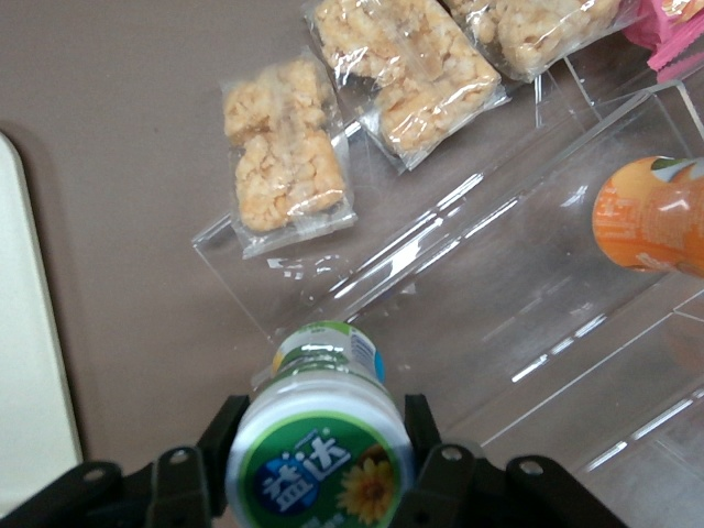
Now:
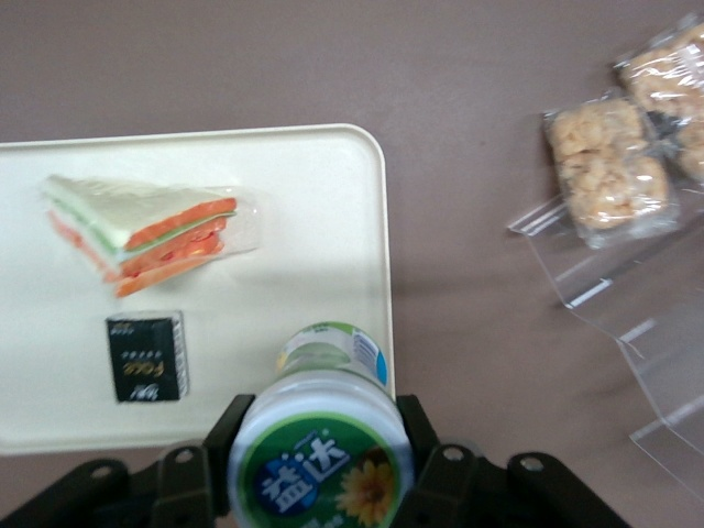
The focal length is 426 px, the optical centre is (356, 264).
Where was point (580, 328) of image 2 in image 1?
hidden
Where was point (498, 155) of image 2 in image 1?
[177, 145]
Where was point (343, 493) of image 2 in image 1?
moved
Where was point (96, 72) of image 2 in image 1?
out of view
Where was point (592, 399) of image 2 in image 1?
hidden
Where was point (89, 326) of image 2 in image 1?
out of view
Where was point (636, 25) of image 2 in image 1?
out of view
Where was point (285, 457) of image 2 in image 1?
moved
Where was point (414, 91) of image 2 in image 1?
[58, 71]
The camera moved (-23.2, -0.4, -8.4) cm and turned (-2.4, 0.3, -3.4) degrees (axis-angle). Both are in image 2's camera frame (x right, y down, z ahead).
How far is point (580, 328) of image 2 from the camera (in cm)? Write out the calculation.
In image 1: hidden, so can't triangulate
Estimated depth: about 37.7 cm
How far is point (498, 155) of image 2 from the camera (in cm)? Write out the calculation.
In image 1: (177, 145)
Lens distortion: small
Without the rotation = (177, 145) rotated by (2.4, -0.3, 3.4) degrees = (180, 115)
Disparity in x = 180 - 498 = -318 px
Pixels from centre = 180 - 356 = -176 px
Depth = (focal length * move right - pixels from centre * move ahead) / disparity = (426 * (-23.2) - (-176) * (-8.4)) / (-318) = (-9883.2 - 1478.4) / (-318) = -11361.6 / (-318) = 35.7 cm
